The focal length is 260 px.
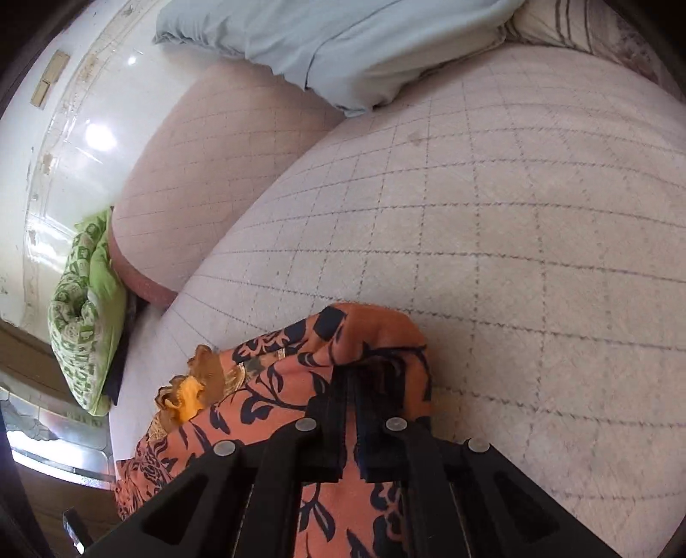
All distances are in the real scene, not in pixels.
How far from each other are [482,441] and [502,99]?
0.755ft

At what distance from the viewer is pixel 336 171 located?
0.218 metres

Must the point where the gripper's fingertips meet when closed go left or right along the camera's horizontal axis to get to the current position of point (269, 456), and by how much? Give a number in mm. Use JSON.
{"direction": "left", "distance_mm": 22}

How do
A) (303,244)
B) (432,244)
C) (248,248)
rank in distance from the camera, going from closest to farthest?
(432,244) → (303,244) → (248,248)

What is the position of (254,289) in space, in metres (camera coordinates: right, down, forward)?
(-0.082, -0.009, 0.221)

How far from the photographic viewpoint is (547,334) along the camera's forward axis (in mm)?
87

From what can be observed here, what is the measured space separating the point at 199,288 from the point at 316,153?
0.753 ft

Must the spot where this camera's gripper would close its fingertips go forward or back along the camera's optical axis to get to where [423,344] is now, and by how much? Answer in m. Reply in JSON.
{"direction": "back", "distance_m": 0.027}

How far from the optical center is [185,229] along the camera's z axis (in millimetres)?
341

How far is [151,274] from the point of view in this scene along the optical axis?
14.58 inches

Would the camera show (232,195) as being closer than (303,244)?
No

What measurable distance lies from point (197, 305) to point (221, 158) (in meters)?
0.202

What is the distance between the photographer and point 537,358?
8.7 cm

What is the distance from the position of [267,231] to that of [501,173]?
21.4cm

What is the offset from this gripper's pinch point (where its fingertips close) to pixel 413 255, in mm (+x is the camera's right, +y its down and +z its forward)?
(35, -61, 12)

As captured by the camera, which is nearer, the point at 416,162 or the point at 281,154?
the point at 416,162

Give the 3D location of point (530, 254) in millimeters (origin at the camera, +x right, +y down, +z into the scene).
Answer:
(88, -21, 102)

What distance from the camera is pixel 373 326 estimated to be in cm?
9.7

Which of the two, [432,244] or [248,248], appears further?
[248,248]

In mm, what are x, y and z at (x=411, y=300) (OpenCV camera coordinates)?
(33, 1, 132)

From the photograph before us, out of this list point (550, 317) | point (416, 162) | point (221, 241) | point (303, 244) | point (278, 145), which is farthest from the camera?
point (221, 241)

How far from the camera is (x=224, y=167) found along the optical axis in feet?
0.984

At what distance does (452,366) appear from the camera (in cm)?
10.9

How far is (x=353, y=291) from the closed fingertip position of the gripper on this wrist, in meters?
0.049

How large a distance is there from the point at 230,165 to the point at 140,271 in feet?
0.838

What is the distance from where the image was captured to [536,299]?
9.5 centimetres

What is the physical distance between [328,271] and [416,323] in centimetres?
7.3
